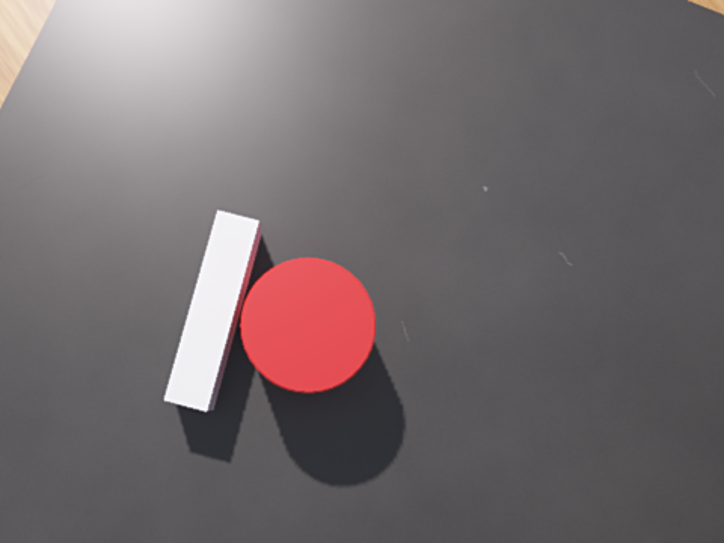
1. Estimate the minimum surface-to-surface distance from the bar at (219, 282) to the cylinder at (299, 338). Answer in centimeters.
0.4
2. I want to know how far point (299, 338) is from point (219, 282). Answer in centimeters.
3.6
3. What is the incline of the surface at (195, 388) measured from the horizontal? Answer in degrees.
0
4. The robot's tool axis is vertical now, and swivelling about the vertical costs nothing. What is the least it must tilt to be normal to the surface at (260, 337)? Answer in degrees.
0
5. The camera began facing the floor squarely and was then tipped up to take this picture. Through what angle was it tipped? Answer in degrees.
10
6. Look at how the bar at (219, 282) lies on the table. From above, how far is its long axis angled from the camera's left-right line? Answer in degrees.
76
